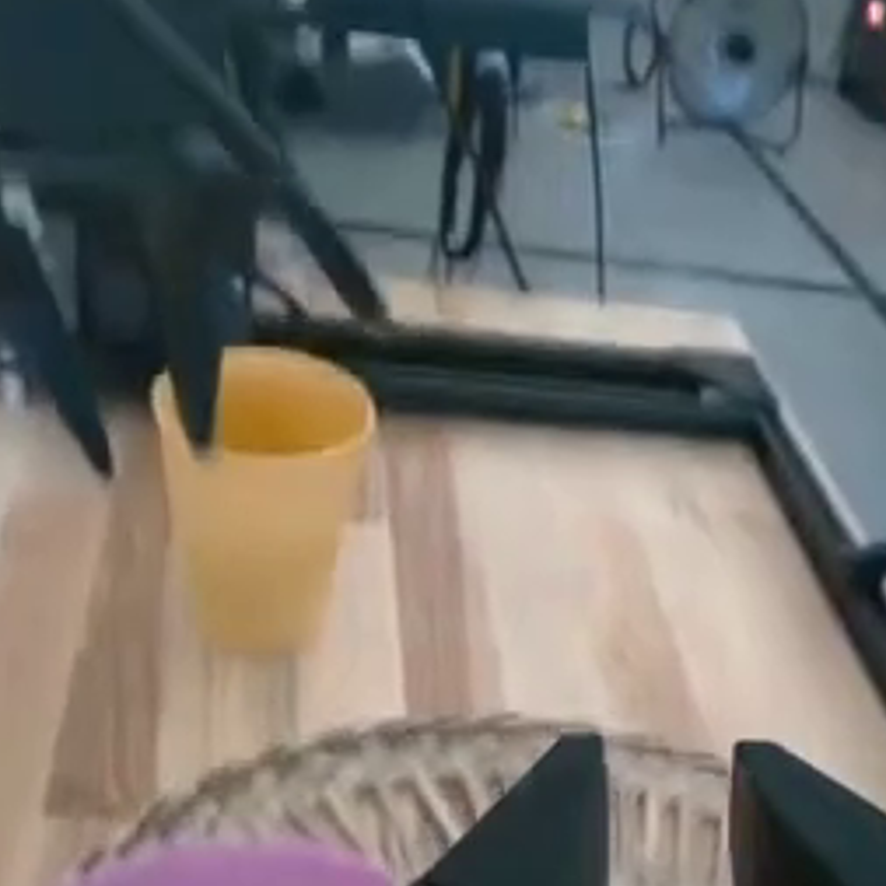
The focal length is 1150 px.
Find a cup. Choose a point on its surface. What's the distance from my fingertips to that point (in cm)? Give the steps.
Where the fingertips would meet: at (675, 786), depth ≈ 10.9 cm
Cup: at (260, 495), depth ≈ 41.7 cm
Forward = object depth - fingertip depth = 41.7 - 10.9 = 30.8 cm
Right of the fingertips ≈ -12.1 cm
Down from the fingertips ≈ -5.3 cm
Straight-line distance = √(forward² + right² + down²) = √(30.8² + (-12.1)² + (-5.3)²) = 33.5 cm
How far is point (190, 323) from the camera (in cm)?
30.6
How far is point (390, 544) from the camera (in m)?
0.549
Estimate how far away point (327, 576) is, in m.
0.467
